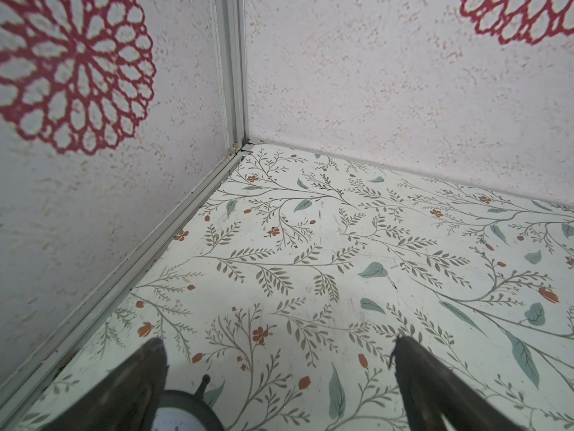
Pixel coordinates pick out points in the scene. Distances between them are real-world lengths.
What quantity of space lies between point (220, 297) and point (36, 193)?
0.577ft

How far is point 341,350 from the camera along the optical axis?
20.2 cm

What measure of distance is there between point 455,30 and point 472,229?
0.244m

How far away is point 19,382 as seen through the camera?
0.674 feet

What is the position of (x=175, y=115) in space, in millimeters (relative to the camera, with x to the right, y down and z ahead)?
(-156, -131, 335)

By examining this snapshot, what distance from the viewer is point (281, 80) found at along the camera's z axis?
1.373 feet

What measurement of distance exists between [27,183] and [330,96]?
0.393 meters

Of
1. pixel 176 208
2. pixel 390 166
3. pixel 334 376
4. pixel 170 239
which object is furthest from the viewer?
pixel 390 166

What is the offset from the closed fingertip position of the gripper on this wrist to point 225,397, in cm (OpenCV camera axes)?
(-4.3, 7.2, 8.0)

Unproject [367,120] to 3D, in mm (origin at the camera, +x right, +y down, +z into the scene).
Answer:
(137, -153, 415)

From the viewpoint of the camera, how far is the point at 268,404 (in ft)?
0.570

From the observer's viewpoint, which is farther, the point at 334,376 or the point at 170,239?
the point at 170,239

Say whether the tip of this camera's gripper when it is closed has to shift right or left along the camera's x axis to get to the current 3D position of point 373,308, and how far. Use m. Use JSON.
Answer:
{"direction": "right", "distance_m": 0.083}

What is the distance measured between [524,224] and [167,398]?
0.433 metres

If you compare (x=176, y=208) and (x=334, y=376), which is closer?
(x=334, y=376)

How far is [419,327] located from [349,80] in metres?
0.341

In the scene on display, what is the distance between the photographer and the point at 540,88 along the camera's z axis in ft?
1.071

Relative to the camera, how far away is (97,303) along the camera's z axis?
258mm

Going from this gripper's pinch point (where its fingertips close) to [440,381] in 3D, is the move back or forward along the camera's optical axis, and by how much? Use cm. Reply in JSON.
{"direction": "back", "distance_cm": 2.4}

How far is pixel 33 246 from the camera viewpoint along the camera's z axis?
0.209 m

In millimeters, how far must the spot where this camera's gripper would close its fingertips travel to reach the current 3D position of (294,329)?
125

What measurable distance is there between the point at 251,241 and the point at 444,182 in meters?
0.317

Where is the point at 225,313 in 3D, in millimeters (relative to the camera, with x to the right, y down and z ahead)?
(-56, 82, 219)

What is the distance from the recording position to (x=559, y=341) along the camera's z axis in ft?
0.710

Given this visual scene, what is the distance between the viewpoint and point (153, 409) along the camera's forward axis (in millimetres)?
84

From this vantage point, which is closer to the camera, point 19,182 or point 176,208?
point 19,182

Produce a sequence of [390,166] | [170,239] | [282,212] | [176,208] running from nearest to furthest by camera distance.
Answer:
[170,239] < [282,212] < [176,208] < [390,166]
